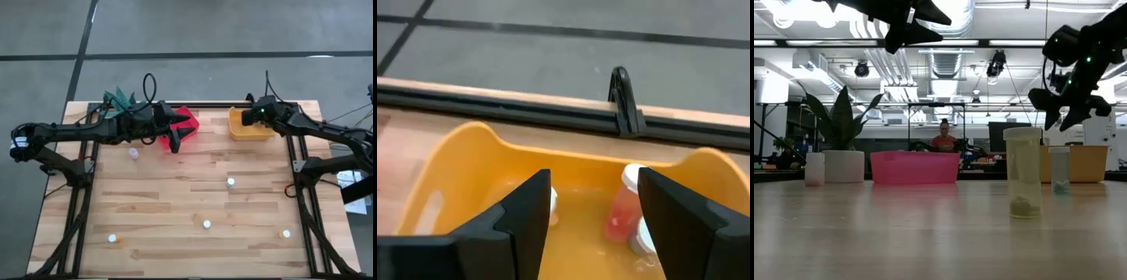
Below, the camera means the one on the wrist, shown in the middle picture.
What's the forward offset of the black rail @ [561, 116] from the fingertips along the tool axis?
Approximately 14.9 cm.

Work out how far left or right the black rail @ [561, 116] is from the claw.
About 2.6 cm left.

